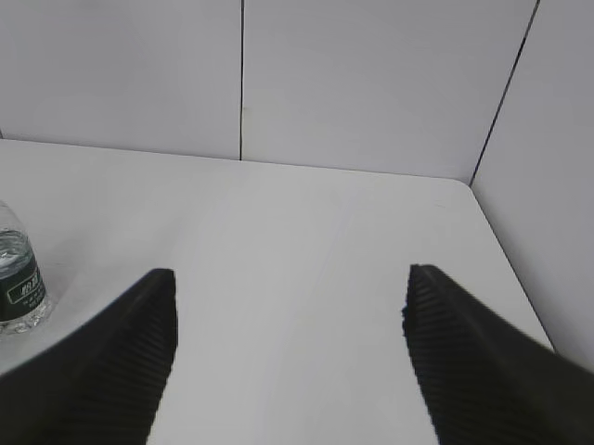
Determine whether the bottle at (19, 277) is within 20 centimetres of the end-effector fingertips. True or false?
false
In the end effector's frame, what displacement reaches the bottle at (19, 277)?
left 24.6 centimetres, down 15.9 centimetres and forward 25.9 centimetres
